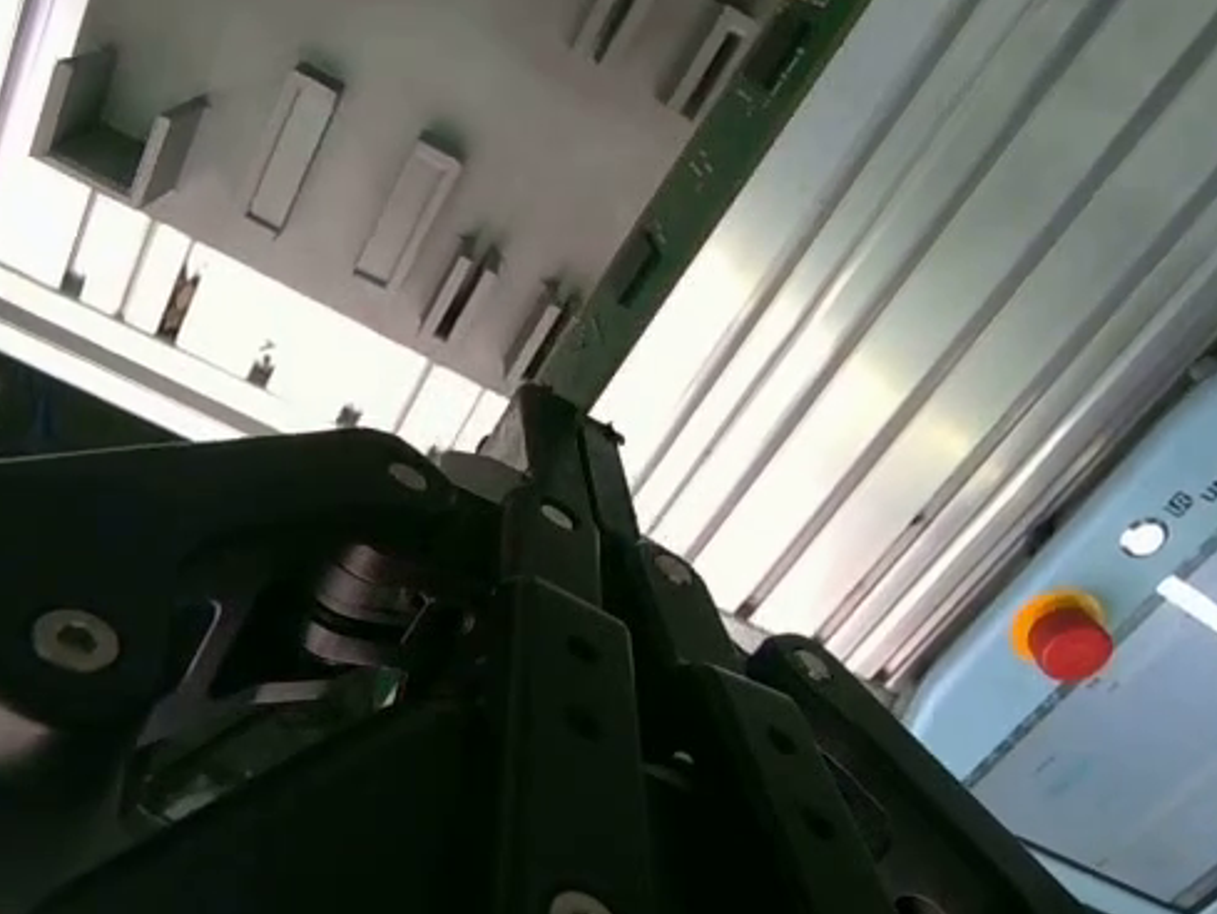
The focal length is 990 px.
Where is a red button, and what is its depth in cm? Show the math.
Pixel: (1068, 641)
Endpoints: (1041, 616), (1096, 670)
Apparent size = √((1096 − 1041)² + (670 − 616)²) = 77 px
True size ≈ 2.9 cm
Distance = focal length × true size / apparent size = 990 × 2.9 / 77 = 37.3 cm
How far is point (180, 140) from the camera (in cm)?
33.3
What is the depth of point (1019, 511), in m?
0.423
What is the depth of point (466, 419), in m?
0.411
